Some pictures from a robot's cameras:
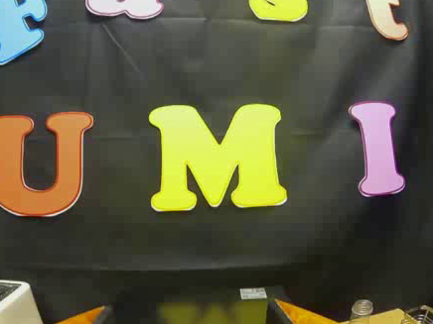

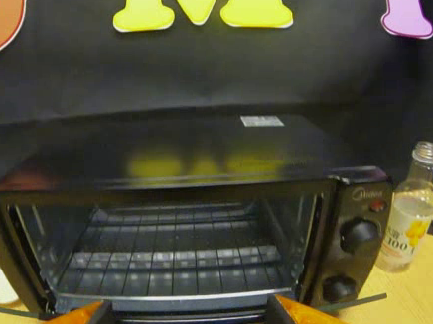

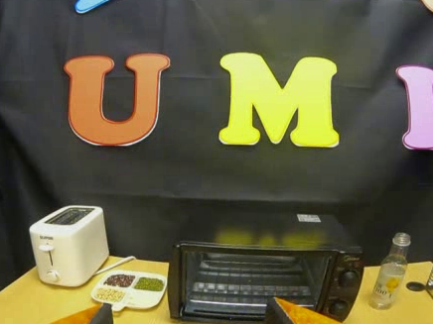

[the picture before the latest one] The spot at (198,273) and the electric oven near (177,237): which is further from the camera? The electric oven near (177,237) is further.
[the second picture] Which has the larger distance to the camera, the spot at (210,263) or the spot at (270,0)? The spot at (270,0) lies farther out.
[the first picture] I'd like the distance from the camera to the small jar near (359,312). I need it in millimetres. The camera is 423 millimeters from the small jar near (359,312).
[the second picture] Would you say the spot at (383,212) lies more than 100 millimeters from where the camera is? yes
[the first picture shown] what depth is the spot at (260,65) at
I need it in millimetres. I'd estimate 781 millimeters.
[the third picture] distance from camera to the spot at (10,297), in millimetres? It's roughly 481 millimeters from the lens.
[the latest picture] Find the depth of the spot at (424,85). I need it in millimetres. Maybe 778 millimeters.
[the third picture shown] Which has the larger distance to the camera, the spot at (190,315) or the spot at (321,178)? Farther: the spot at (321,178)
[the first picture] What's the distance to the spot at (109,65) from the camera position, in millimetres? Roughly 732 millimeters from the viewpoint.
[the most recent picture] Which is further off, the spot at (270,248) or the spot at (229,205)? The spot at (229,205) is more distant.
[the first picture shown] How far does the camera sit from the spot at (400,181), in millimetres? 767 millimeters, roughly.
